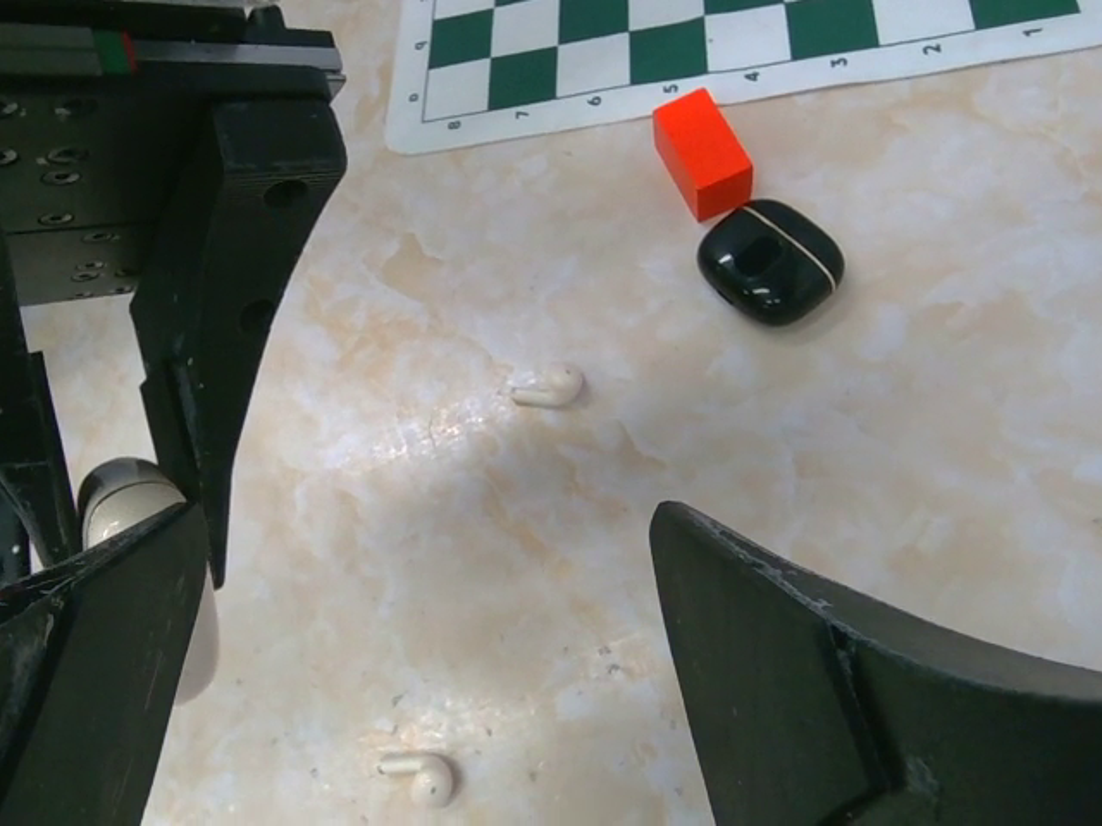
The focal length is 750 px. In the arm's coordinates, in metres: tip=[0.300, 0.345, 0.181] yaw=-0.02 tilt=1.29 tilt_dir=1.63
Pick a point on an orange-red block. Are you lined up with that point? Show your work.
Orange-red block: pixel (698, 145)
Where the gripper would land if lowered vertically: (553, 629)
Gap right in the image ≈ 0.080 m
Gap up in the image ≈ 0.195 m
Image right, in the arm's axes = (cos(yaw), sin(yaw)) = (cos(-0.02), sin(-0.02)) = (1.000, -0.020)
Image up, in the arm's axes = (-sin(yaw), cos(yaw)) = (0.020, 1.000)
Move = gap right × image right + gap up × image up = 0.080 × (1.000, -0.020) + 0.195 × (0.020, 1.000) = (0.084, 0.193) m
New position = tip + move = (0.300, 0.345) + (0.084, 0.193) = (0.384, 0.538) m
Length of the move = √(0.084² + 0.193²) = 0.210 m
Lined up (within 0.02 m)? 0.210 ≥ 0.02, so no
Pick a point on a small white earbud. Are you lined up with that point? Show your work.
Small white earbud: pixel (557, 386)
Where the gripper would land if lowered vertically: (553, 629)
Gap right in the image ≈ 0.009 m
Gap up in the image ≈ 0.099 m
Image right, in the arm's axes = (cos(yaw), sin(yaw)) = (cos(-0.02), sin(-0.02)) = (1.000, -0.020)
Image up, in the arm's axes = (-sin(yaw), cos(yaw)) = (0.020, 1.000)
Move = gap right × image right + gap up × image up = 0.009 × (1.000, -0.020) + 0.099 × (0.020, 1.000) = (0.011, 0.099) m
New position = tip + move = (0.300, 0.345) + (0.011, 0.099) = (0.311, 0.444) m
Length of the move = √(0.011² + 0.099²) = 0.100 m
Lined up (within 0.02 m)? 0.100 ≥ 0.02, so no
